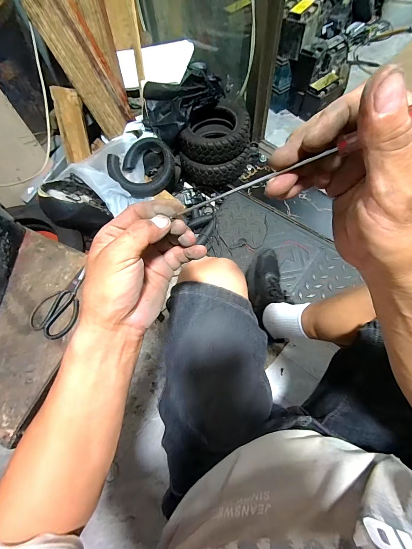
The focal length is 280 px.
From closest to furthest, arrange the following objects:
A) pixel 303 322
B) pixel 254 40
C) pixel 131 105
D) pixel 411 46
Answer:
pixel 303 322 → pixel 254 40 → pixel 131 105 → pixel 411 46

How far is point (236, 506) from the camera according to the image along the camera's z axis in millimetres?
297

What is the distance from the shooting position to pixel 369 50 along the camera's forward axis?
4.610 feet

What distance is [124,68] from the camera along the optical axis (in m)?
1.099

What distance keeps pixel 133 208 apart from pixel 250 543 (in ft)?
1.075

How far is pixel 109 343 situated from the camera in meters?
0.259

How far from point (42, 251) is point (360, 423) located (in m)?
0.678

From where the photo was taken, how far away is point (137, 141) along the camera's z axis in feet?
3.193

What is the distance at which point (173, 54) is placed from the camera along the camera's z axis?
98.0cm

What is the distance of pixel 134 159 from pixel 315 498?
40.28 inches

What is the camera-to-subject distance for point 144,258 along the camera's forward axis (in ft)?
0.969

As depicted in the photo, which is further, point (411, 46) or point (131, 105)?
point (411, 46)

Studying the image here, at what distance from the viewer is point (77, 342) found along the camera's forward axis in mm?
254

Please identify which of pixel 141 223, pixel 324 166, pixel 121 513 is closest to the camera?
pixel 324 166

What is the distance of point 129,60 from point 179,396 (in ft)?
4.193

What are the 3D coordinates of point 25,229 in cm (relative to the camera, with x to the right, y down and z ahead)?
(-40.9, -10.2, 62.7)

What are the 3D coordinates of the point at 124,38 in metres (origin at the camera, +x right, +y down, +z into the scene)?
(-0.327, -0.942, 1.105)

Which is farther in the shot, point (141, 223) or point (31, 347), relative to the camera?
point (31, 347)

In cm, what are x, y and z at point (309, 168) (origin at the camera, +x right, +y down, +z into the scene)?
(8.1, -8.3, 21.6)

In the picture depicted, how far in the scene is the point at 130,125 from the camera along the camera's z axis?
993 mm

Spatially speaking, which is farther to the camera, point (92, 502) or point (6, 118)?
point (6, 118)

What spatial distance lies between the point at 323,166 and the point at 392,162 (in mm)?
68

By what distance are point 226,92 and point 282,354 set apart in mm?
941
